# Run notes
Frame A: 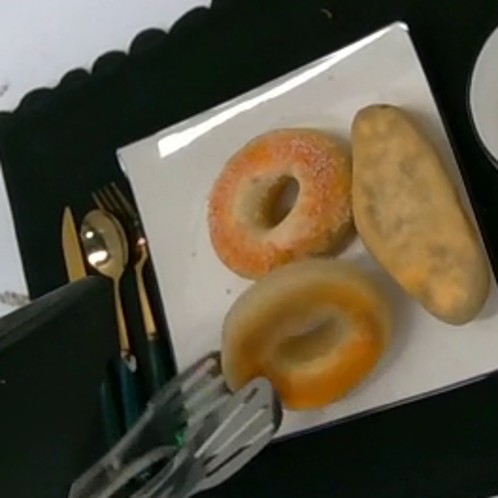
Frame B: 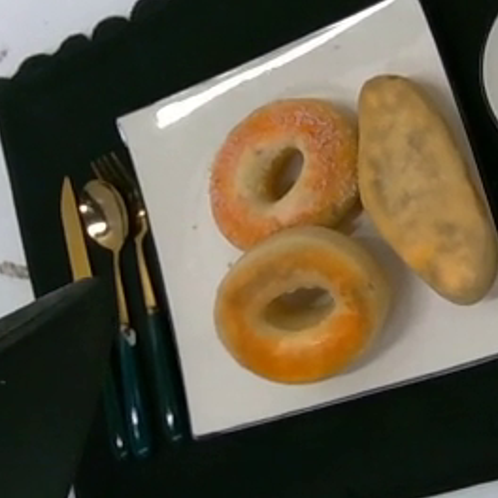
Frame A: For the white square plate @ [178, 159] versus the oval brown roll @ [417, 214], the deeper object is the white square plate.
